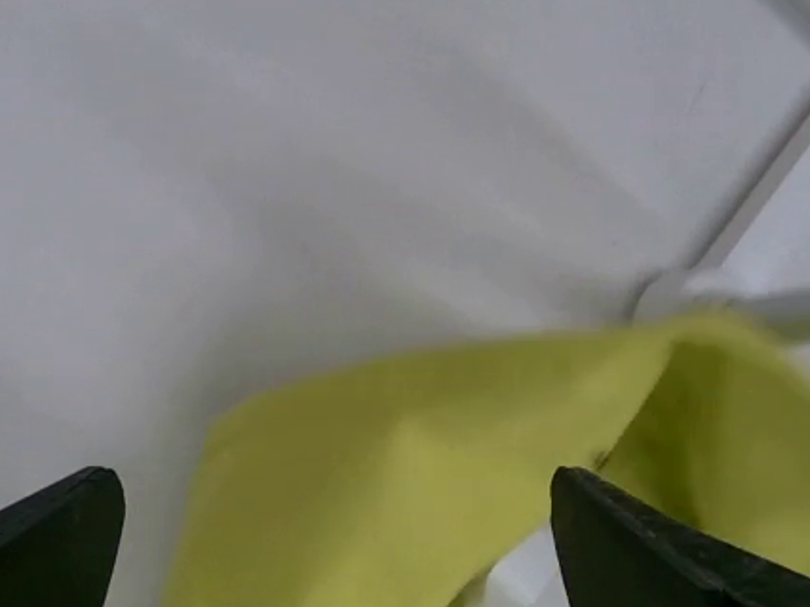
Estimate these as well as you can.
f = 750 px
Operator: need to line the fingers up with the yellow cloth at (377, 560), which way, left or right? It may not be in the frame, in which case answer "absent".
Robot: right
